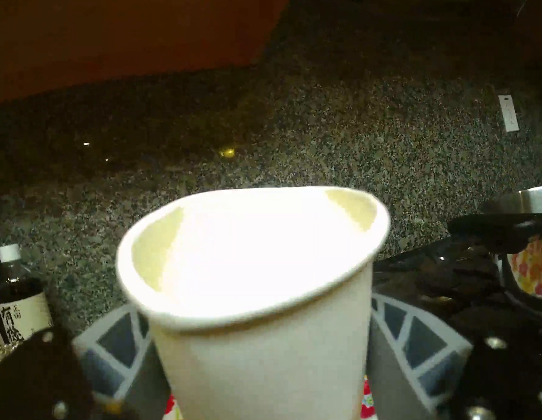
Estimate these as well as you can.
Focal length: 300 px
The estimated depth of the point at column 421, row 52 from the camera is 70 centimeters.
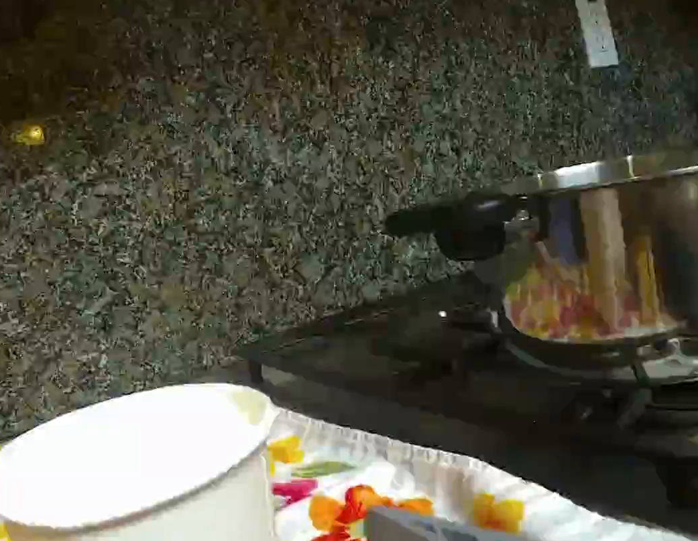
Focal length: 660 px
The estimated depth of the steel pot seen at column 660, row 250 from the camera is 34 centimeters.
